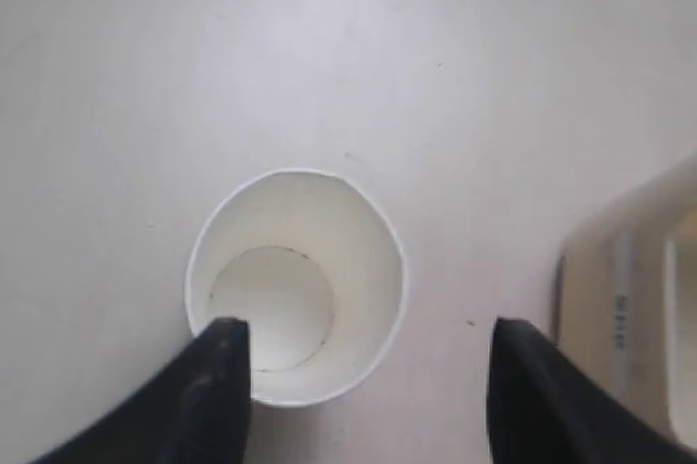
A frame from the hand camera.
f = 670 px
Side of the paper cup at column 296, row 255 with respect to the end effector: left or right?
left
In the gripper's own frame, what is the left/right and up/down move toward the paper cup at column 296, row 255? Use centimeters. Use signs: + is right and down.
-3.4, 5.9
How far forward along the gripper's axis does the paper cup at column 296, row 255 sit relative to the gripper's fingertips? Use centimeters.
16.4
